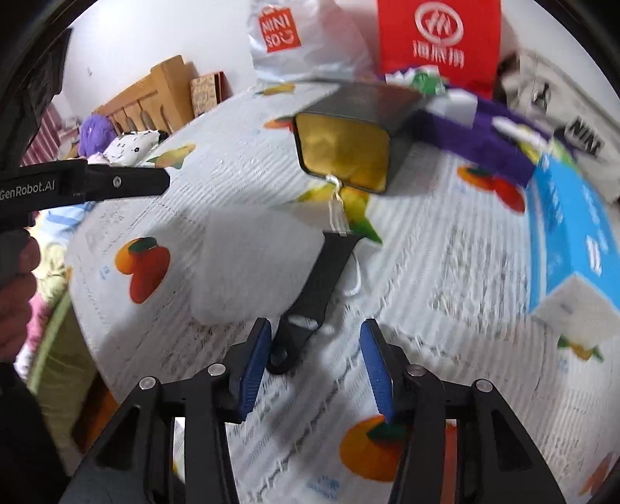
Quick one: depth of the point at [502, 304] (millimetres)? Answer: Around 120 mm.
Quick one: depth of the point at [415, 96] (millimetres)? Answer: Around 169 mm.
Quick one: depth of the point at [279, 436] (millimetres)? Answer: Around 97 mm.
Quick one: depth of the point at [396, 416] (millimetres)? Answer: Around 62 mm.
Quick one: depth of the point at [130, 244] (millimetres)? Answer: Around 182 mm.
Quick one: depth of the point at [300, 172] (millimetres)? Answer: Around 206 mm.
